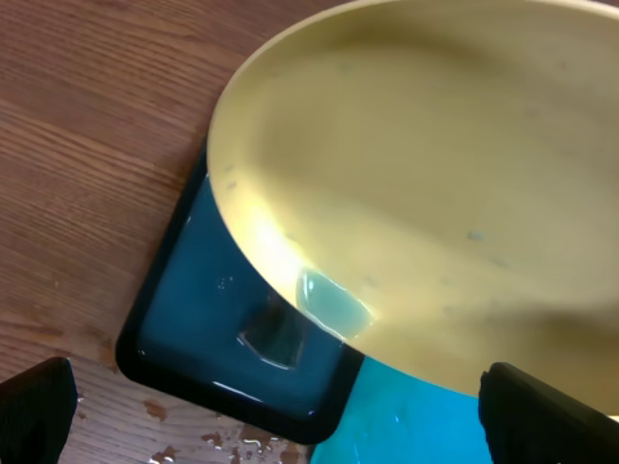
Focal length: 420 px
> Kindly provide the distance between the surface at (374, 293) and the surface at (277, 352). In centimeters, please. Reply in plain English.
A string stretched from the surface at (374, 293) to the surface at (277, 352) would measure 17.4 cm.
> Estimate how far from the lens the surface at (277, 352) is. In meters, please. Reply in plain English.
The distance from the camera to the surface at (277, 352) is 0.344 m.
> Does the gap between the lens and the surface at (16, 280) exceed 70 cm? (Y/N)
N
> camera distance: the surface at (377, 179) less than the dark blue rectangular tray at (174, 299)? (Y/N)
Y
